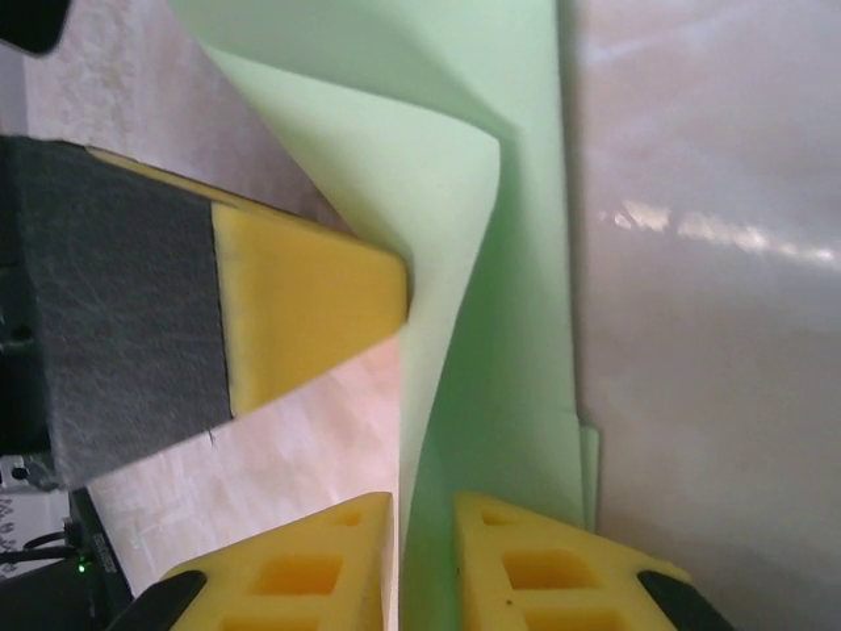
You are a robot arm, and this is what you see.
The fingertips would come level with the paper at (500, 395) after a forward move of 6 millimetres.
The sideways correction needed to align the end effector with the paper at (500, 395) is 13 millimetres to the right.
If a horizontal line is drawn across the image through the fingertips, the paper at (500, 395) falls above it.
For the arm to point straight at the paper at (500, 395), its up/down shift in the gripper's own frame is 22 millimetres up.
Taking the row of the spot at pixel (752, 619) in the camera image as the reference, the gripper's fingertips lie above it.
